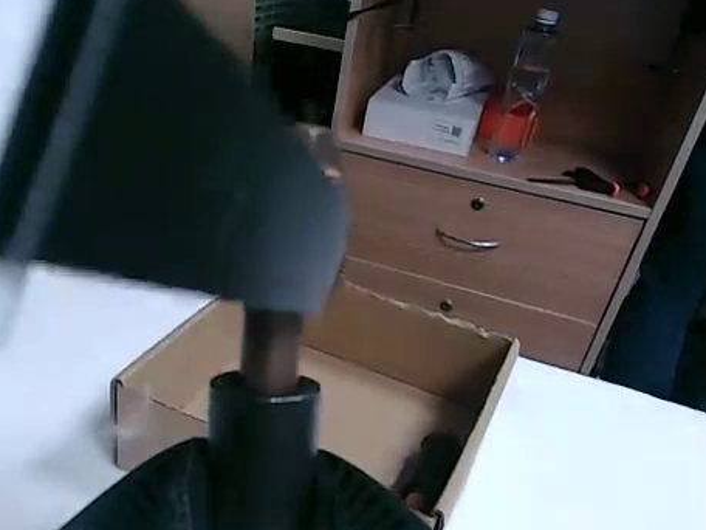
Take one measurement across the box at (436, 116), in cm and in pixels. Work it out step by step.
True span ≈ 18.2 cm
Edge pixels: (368, 102), (477, 125)
Apparent span = √((477 - 368)² + (125 - 102)²) = 111 px
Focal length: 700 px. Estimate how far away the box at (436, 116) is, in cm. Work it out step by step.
Distance from the camera = focal length · true span / apparent span = 700 · 18.2 / 111 = 114.8 cm
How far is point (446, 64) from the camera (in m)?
1.184
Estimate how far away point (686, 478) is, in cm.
37.6
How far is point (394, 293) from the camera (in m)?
1.265
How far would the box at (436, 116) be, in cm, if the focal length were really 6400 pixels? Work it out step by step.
Distance from the camera = focal length · true span / apparent span = 6400 · 18.2 / 111 = 1049.4 cm
